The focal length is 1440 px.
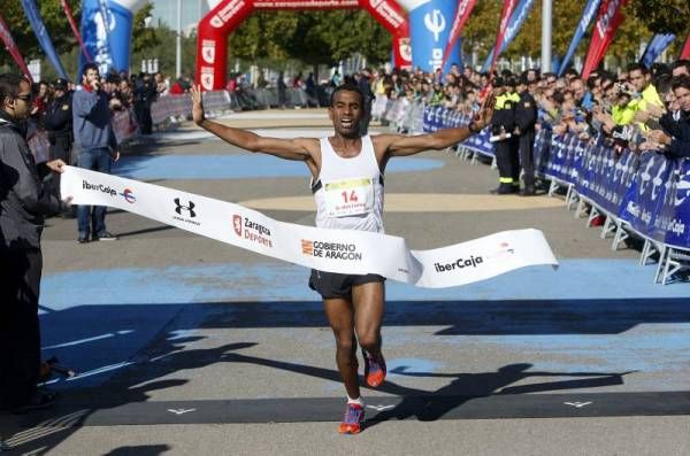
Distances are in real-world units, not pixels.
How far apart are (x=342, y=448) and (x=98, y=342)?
12.4 feet

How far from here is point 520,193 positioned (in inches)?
877

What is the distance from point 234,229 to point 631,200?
7643 millimetres

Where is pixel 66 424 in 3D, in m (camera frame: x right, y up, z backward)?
(-1.54, -1.09, -7.97)

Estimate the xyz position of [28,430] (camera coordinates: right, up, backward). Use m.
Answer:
(-1.73, -1.11, -7.88)

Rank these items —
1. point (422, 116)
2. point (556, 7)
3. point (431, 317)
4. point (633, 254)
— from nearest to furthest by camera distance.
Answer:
1. point (431, 317)
2. point (633, 254)
3. point (422, 116)
4. point (556, 7)

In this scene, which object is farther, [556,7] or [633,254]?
[556,7]

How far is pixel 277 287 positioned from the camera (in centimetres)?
1330

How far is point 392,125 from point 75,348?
35329 mm

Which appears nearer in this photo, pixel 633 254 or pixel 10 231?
pixel 10 231

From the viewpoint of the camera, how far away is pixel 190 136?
136ft

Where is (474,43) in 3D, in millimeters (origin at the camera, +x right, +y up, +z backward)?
(6948, 9944, -77500)

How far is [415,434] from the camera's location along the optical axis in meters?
7.66

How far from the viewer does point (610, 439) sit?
7512mm

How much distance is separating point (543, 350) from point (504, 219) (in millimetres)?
8425

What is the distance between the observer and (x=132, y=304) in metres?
12.4

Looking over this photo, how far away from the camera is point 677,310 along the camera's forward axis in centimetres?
1193

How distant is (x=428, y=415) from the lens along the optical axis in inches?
318

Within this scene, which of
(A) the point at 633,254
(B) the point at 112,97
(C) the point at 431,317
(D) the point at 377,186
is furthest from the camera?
(B) the point at 112,97

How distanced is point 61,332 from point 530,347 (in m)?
3.58

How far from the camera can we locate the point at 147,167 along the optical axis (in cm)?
2897

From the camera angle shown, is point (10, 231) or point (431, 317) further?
point (431, 317)

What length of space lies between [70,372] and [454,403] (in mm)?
2583
